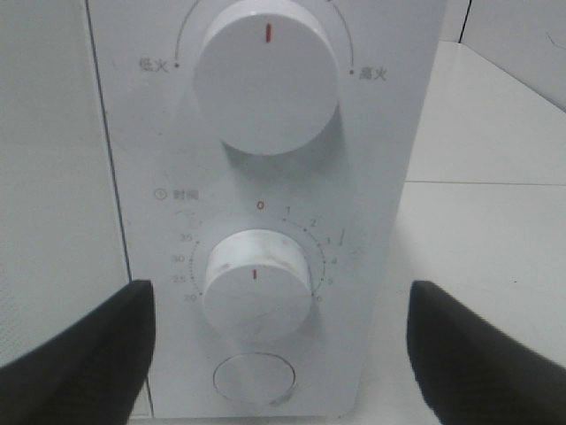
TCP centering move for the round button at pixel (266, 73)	0.4 cm left and 6.1 cm up.
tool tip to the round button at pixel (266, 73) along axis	1.1 cm.
